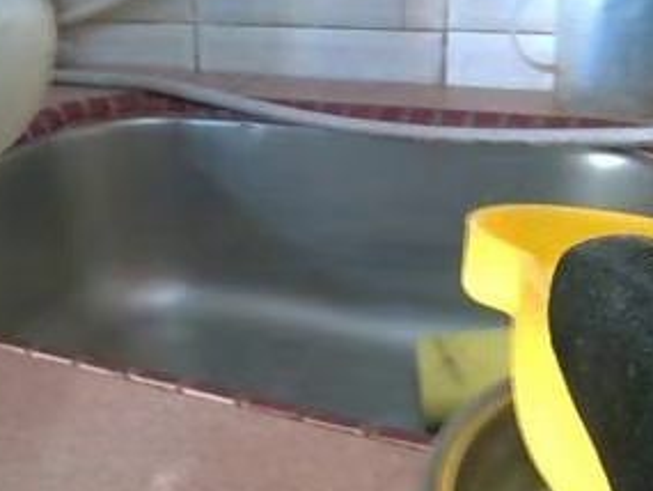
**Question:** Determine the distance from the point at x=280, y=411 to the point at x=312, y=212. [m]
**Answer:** 0.347

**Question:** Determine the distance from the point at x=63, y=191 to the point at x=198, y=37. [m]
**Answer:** 0.173

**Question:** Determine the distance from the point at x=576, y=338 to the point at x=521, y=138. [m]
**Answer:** 0.449

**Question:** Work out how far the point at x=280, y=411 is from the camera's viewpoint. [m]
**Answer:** 0.272

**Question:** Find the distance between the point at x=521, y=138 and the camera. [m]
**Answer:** 0.537

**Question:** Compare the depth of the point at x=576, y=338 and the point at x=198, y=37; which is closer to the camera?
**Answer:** point at x=576, y=338

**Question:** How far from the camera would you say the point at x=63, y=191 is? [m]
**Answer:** 0.604

